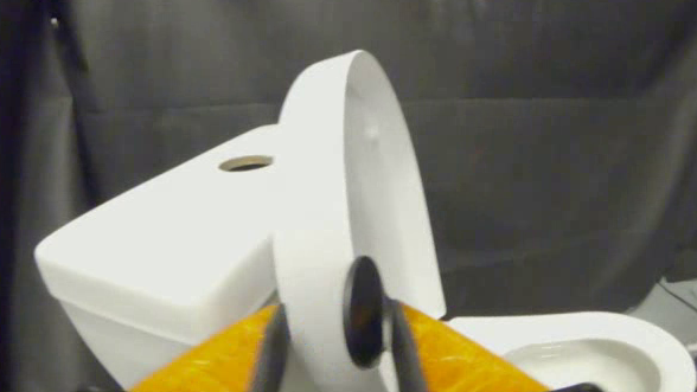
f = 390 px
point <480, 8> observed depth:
0.558 meters
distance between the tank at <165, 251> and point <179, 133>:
0.443 meters
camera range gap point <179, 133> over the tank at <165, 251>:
0.382 meters
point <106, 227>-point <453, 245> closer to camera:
point <106, 227>
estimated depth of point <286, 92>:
0.578 meters
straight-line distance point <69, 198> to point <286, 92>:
0.377 meters
